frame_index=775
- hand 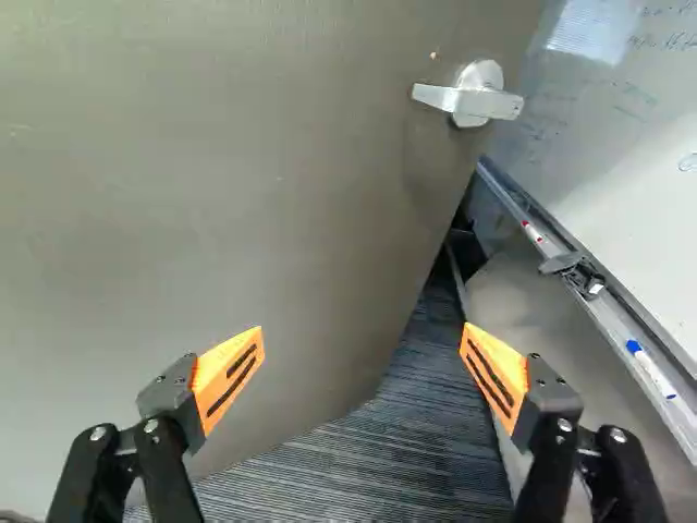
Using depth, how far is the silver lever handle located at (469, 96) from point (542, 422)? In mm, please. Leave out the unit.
338
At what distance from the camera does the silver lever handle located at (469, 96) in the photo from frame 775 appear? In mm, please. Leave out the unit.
302
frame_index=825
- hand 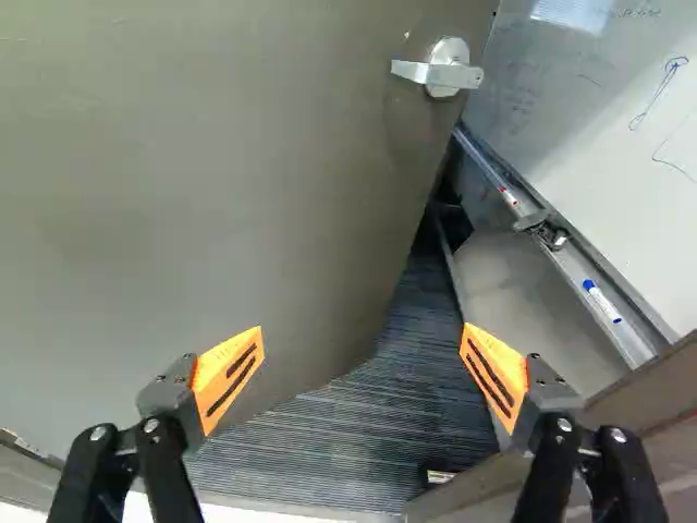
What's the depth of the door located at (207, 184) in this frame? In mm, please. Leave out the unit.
376
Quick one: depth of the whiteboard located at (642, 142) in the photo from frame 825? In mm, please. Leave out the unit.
563
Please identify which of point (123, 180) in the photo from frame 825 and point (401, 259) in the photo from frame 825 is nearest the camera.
point (123, 180) in the photo from frame 825
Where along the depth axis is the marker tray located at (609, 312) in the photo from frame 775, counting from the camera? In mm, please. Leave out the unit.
597
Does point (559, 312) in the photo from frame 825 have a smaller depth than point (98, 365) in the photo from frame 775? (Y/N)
N
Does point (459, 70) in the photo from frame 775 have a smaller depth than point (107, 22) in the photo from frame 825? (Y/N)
N
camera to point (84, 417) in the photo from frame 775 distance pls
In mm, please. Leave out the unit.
417
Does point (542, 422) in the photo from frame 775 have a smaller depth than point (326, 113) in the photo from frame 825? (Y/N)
Y
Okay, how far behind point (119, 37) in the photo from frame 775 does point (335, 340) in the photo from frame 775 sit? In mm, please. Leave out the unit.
423
